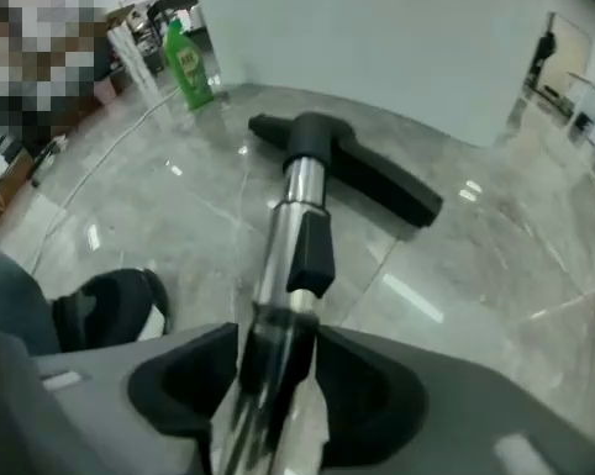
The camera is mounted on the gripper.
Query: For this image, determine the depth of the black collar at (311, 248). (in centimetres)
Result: 10.2 cm
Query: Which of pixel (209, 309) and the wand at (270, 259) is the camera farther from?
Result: Pixel (209, 309)
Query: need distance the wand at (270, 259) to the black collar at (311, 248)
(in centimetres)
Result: 2.4 cm
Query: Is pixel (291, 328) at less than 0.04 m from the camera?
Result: No
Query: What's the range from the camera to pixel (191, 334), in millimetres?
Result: 66 mm
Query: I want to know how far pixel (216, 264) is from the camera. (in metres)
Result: 0.161 m
